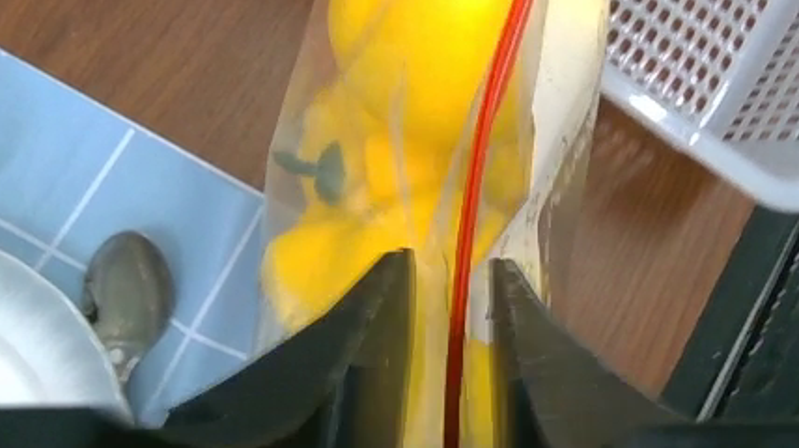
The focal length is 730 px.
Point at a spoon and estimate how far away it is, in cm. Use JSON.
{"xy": [127, 303], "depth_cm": 33.8}
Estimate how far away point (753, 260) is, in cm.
43.3
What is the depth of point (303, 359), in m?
0.091
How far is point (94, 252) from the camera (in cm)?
35.7
